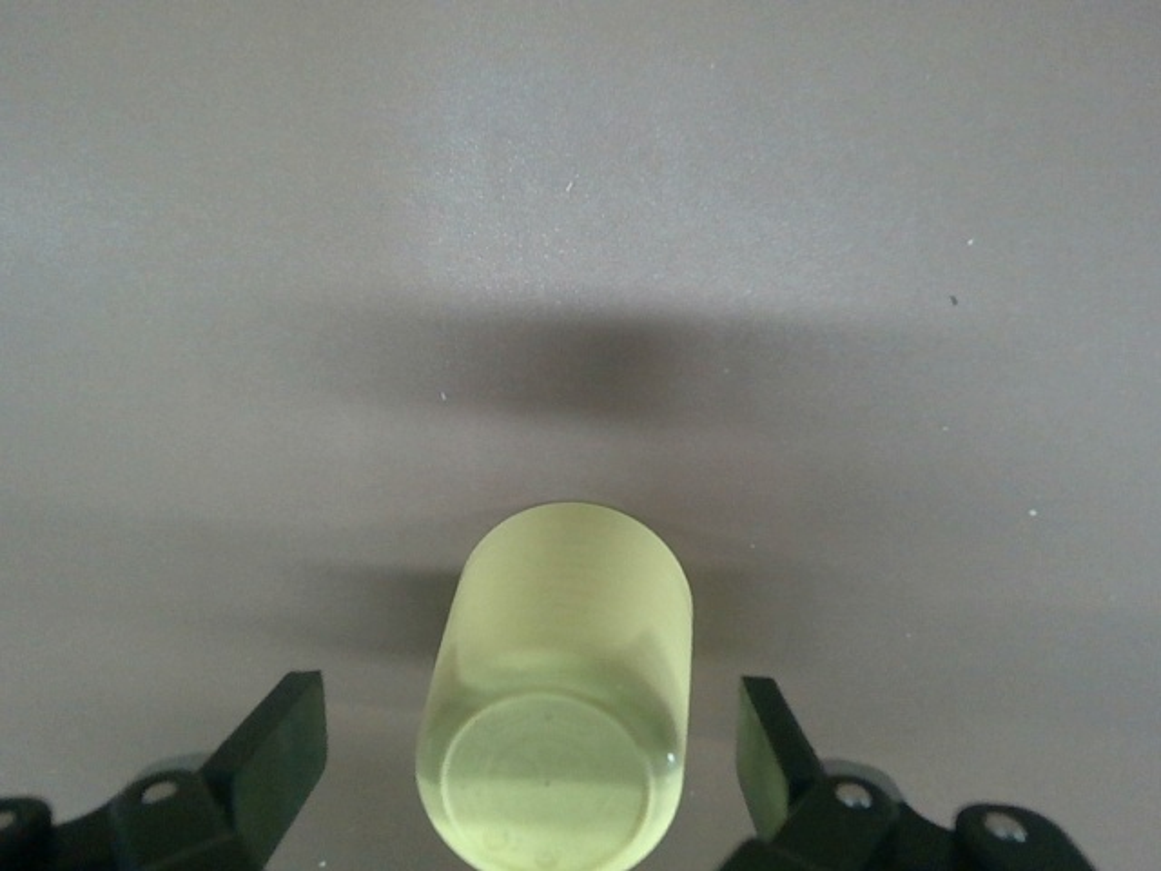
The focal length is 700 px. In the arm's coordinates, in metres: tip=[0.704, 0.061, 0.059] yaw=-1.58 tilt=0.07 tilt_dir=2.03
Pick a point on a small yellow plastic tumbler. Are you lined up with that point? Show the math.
Small yellow plastic tumbler: at (550, 761)
Going straight down, the gripper lands at: (538, 693)
Gap right in the picture ≈ 0.005 m
Gap up in the picture ≈ -0.002 m
Picture right, in the arm's axes = (cos(yaw), sin(yaw)) = (cos(-1.58), sin(-1.58)) = (-0.009, -1.000)
Picture up, in the arm's axes = (-sin(yaw), cos(yaw)) = (1.000, -0.009)
Move = gap right * picture right + gap up * picture up = 0.005 * (-0.009, -1.000) + (-0.002) * (1.000, -0.009) = (-0.002, -0.005) m
New position = tip + move = (0.704, 0.061) + (-0.002, -0.005) = (0.702, 0.056) m
Length of the move = sqrt((-0.002)^2 + (-0.005)^2) = 0.005 m
Lined up (within 0.02 m)? 0.005 < 0.02, so yes
